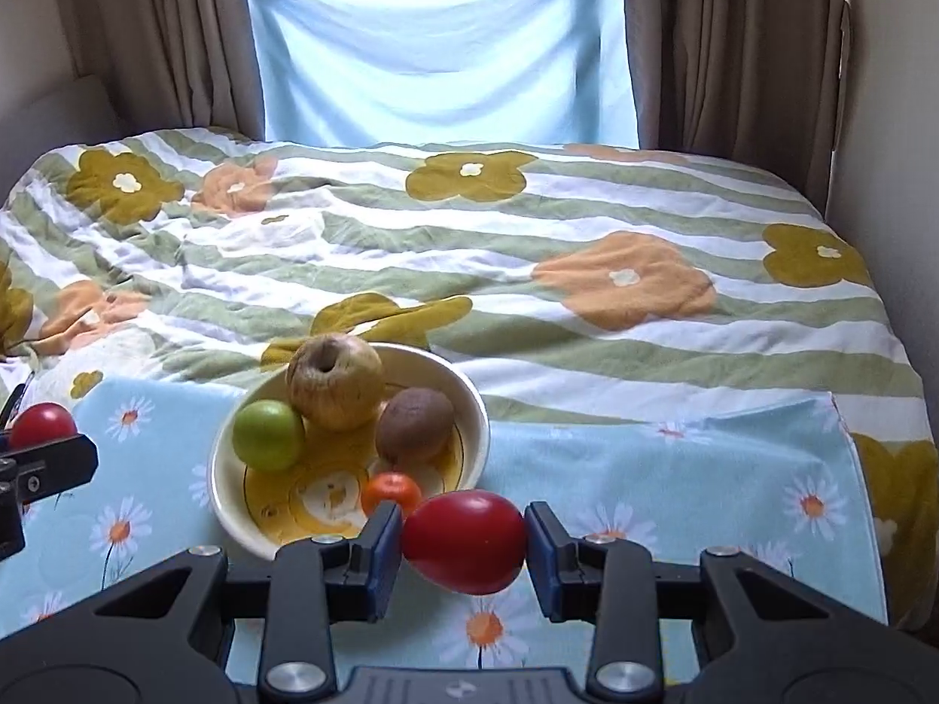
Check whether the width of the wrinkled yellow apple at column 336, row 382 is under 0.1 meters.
yes

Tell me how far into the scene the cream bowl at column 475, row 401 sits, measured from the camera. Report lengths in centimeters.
Roughly 39.0 centimeters from the viewpoint.

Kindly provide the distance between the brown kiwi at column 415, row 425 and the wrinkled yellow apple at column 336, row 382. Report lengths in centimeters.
Just about 6.2 centimeters.

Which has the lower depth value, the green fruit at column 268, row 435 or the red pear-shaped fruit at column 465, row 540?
That would be the red pear-shaped fruit.

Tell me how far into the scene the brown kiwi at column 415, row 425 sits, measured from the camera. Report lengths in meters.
The camera is 0.374 meters from the brown kiwi at column 415, row 425.

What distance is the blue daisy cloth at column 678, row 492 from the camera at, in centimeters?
I'd estimate 35.9 centimeters.

